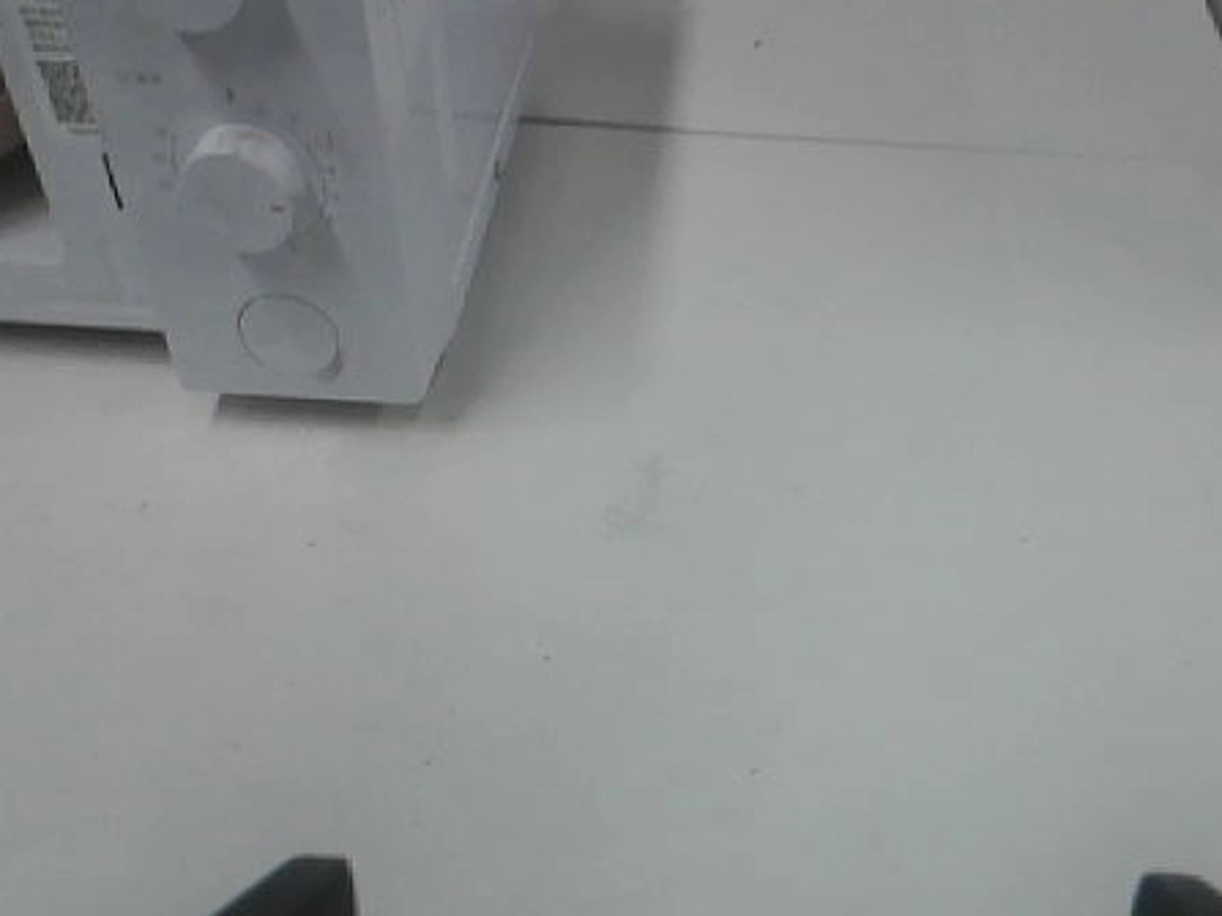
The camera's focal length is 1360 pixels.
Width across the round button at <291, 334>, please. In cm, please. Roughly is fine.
~3 cm
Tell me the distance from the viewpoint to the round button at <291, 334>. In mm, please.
~499 mm
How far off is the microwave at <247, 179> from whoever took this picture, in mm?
~438 mm
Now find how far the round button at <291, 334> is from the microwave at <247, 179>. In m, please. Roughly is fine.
~0.07 m
